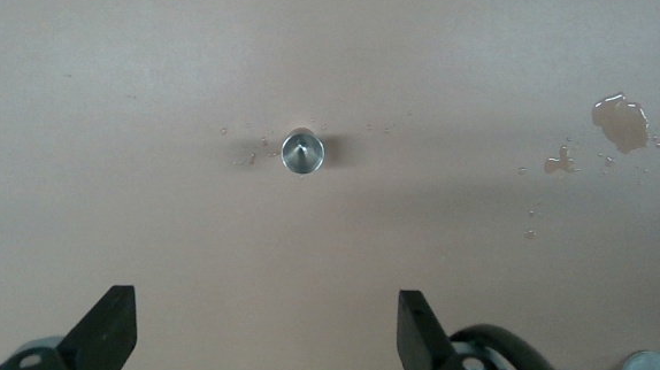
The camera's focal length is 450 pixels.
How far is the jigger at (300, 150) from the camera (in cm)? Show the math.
Physical span ≈ 5.1 cm
Edge pixels: (287, 137), (318, 168)
Span in pixels = sqrt((318 - 287)^2 + (168 - 137)^2) = 44 px
Distance from the camera = focal length * physical span / span in pixels = 450 * 5.1 / 44 = 52.2 cm
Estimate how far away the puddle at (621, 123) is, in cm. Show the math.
Physical span ≈ 6.1 cm
Edge pixels: (607, 138), (639, 105)
Span in pixels = sqrt((639 - 607)^2 + (138 - 105)^2) = 46 px
Distance from the camera = focal length * physical span / span in pixels = 450 * 6.1 / 46 = 59.7 cm
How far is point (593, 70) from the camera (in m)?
0.60
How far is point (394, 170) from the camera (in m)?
0.62
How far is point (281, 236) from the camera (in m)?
0.63
